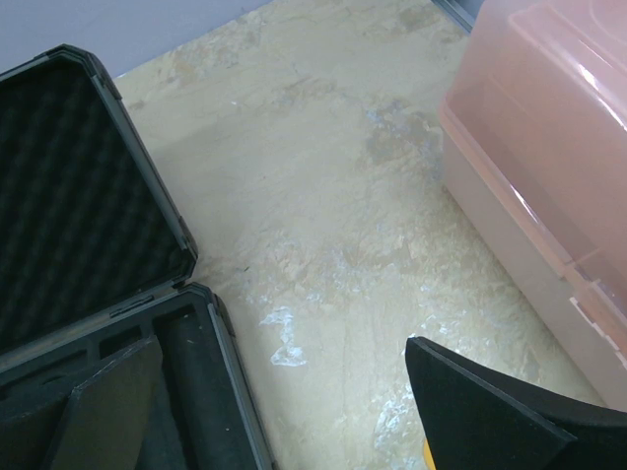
Prompt: How much farther away does point 351,148 sit than point 258,425? Report lengths in centimetres.
Response: About 13.7 centimeters.

Prompt: How much farther away does point 80,309 sit than point 8,89? Report lengths in centimetres.
Response: About 7.3 centimeters.

Prompt: Can you tell if point 332,36 is more than 100 centimeters away from the camera? True or false?
Response: False.

Prompt: What's the depth of point 282,395 in this frame? Report lengths in centimetres.
Response: About 38.1 centimeters.

Prompt: From the camera, how far is point 45,318? Report lengths in centimetres.
Response: About 38.1 centimeters.

Prompt: What distance is there between point 45,318 and point 8,89? Report lengths in centimetres.
Response: About 20.2 centimeters.

